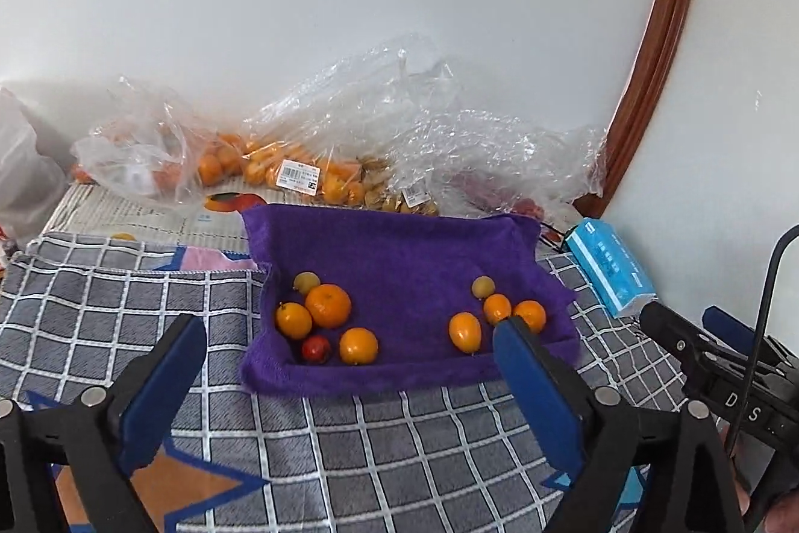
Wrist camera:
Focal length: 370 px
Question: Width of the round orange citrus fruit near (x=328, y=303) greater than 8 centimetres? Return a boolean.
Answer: False

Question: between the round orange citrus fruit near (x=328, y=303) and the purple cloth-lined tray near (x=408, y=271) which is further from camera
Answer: The purple cloth-lined tray.

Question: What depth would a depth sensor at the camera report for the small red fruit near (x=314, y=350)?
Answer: About 29.0 centimetres.

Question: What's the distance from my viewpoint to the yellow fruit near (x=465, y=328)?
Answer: About 33.1 centimetres.

